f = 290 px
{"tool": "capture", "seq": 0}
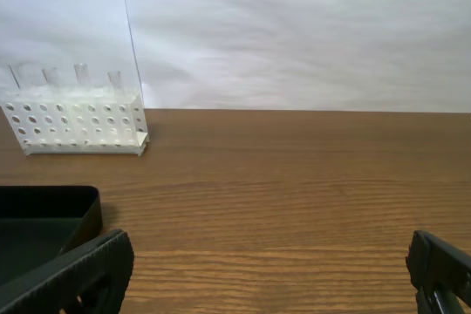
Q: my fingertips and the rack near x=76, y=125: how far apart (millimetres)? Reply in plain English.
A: Around 444 mm to the rack near x=76, y=125.
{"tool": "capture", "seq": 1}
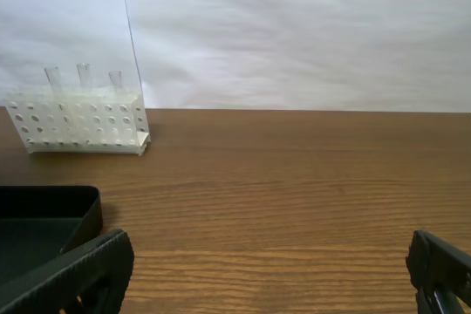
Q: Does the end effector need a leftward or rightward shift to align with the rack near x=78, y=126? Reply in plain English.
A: Left, that's it.
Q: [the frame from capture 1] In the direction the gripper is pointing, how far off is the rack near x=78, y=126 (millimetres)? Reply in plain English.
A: Estimated 295 mm.
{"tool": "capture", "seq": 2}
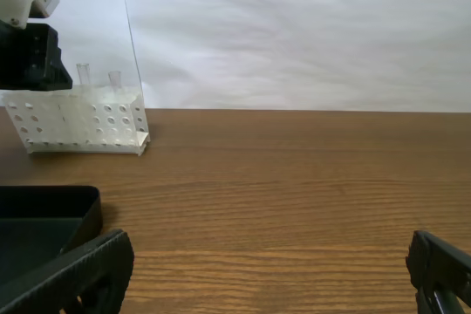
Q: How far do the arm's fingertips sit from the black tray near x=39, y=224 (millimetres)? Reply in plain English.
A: 342 mm.
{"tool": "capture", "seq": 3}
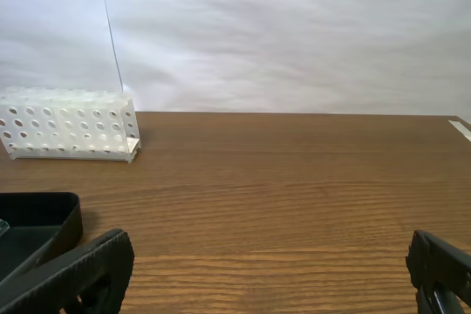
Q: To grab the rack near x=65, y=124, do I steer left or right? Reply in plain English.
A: The answer is left.
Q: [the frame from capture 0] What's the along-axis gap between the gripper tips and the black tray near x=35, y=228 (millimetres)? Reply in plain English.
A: 132 mm from the fingertips.
